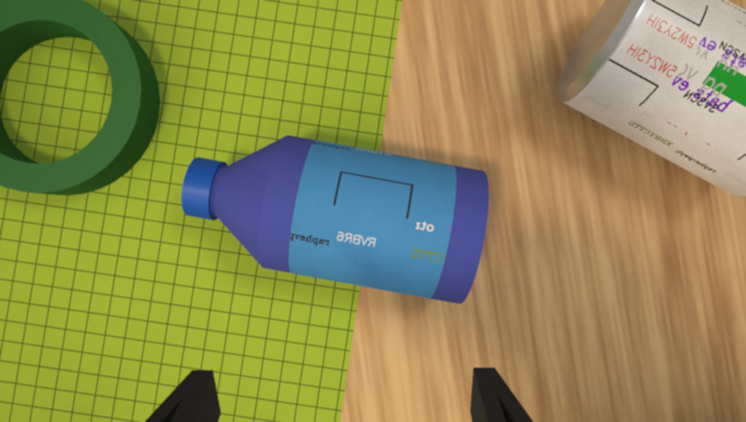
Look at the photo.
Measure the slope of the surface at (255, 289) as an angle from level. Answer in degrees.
0

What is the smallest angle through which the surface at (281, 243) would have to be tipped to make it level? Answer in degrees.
33

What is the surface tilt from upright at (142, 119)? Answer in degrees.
0

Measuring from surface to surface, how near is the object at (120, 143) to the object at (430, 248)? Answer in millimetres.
42

